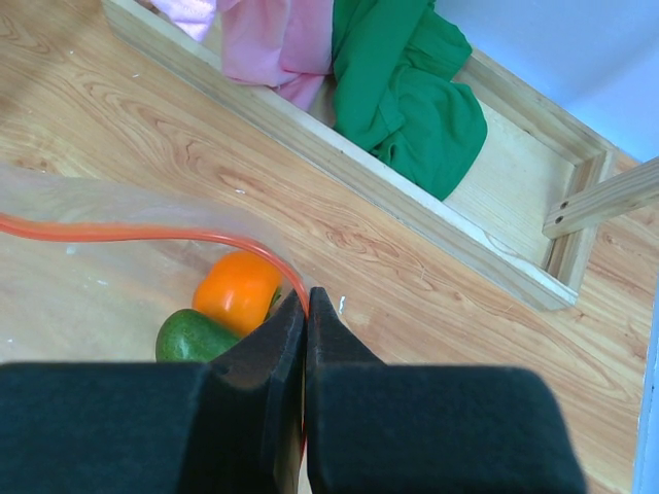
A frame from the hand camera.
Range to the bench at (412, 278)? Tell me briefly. Around 43.2 centimeters.
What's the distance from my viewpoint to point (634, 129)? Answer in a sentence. I'd estimate 57.0 centimeters.
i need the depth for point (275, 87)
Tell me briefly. Roughly 39.8 centimeters from the viewpoint.
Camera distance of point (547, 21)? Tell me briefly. 49.7 centimeters.
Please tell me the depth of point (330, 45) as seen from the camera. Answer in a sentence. The depth is 40.2 centimeters.
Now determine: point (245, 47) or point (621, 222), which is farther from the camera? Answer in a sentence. It's point (621, 222).
